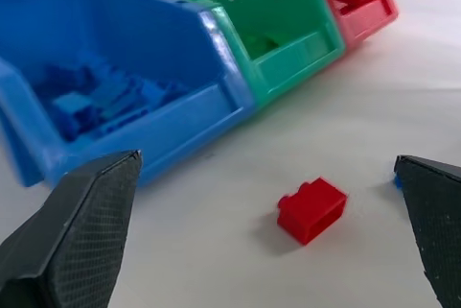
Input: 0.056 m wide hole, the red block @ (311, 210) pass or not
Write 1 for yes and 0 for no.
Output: 1
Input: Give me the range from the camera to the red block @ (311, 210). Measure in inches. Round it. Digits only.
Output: 8
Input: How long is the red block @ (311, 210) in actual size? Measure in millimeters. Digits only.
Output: 36
